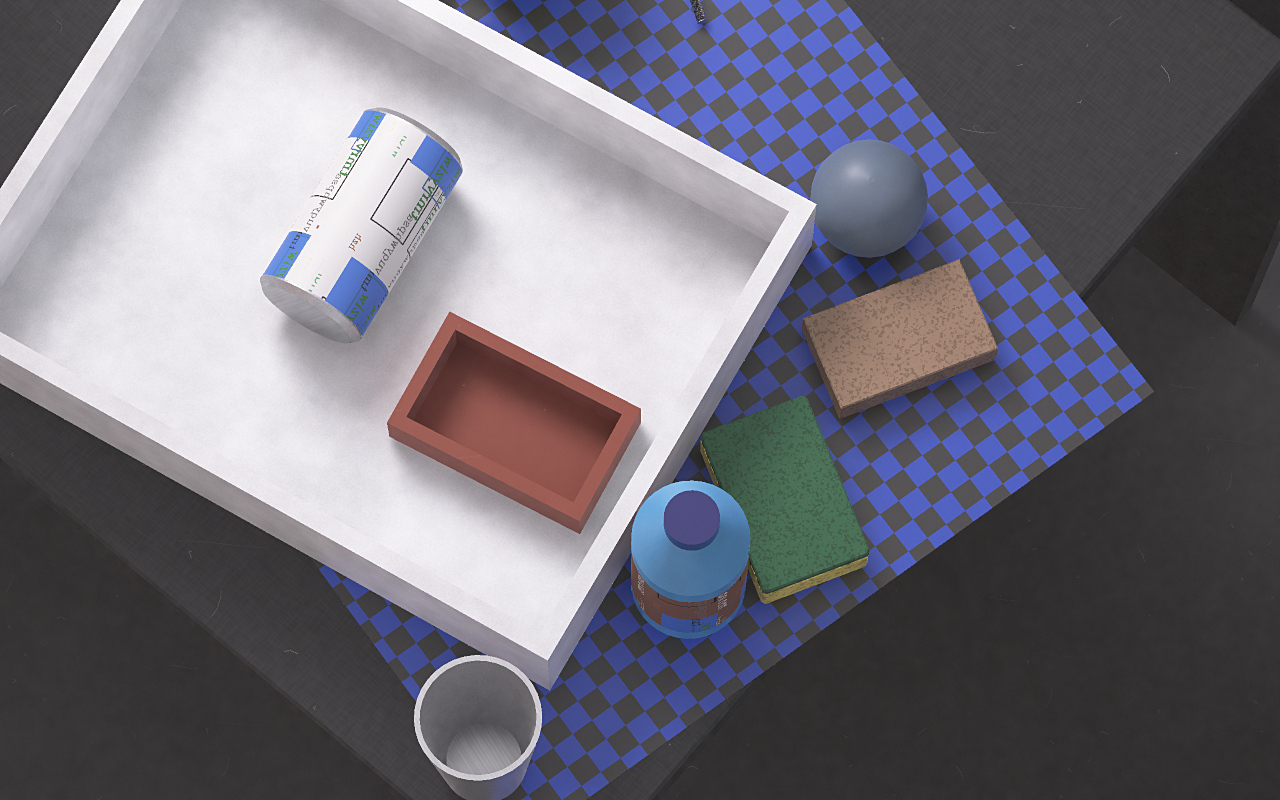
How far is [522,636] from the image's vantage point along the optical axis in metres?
2.593

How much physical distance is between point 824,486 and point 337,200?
31.6 cm

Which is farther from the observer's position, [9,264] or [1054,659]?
[1054,659]

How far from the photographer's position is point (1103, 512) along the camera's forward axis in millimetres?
3431

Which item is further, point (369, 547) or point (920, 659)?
point (920, 659)

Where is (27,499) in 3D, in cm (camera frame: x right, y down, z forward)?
(-44.0, 7.2, 343.1)

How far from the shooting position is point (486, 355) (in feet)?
8.870

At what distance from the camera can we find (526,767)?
259.7cm

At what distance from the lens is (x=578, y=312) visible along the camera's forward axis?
272.0cm

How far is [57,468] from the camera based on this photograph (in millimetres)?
2697

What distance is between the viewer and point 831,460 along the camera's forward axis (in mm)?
2668

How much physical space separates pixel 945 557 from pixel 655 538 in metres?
0.885

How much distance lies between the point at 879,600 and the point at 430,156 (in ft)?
2.736

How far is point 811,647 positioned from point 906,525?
722 mm

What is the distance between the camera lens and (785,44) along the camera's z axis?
2768 mm

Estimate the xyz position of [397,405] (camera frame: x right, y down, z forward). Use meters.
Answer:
(-0.136, 0.003, 2.674)
